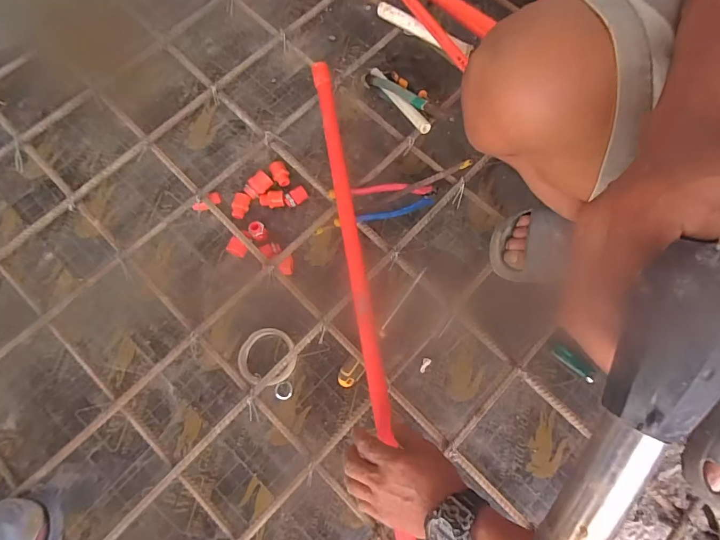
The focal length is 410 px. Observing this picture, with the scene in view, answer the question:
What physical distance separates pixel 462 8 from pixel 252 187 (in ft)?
1.601

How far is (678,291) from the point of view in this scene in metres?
0.125

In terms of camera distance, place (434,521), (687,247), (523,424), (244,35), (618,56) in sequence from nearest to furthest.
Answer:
(687,247)
(618,56)
(434,521)
(523,424)
(244,35)

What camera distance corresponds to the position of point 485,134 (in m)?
0.308

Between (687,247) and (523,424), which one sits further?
(523,424)

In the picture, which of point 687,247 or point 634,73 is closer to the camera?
point 687,247

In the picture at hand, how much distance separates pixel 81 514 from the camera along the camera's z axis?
0.652 m

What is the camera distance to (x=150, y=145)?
73.9cm

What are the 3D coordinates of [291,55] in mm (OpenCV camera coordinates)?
(-134, -428, 838)

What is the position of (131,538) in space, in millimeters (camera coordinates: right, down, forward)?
(-331, 393, 630)

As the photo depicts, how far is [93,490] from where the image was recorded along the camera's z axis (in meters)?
0.664

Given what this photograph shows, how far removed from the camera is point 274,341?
702mm

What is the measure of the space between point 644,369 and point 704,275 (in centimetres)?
3.5

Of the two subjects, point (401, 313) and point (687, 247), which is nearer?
point (687, 247)

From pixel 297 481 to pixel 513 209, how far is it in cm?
57.4

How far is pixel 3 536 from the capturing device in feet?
1.658

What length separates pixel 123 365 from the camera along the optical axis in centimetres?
70.6

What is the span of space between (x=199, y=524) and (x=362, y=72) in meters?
0.843

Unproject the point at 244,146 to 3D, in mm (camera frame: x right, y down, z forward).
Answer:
(-215, -234, 799)

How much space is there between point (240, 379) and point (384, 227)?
34.8 centimetres

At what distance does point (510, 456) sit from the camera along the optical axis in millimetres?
634

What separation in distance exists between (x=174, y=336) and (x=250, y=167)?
0.330 metres

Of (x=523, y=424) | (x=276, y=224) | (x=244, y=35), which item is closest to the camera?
(x=523, y=424)
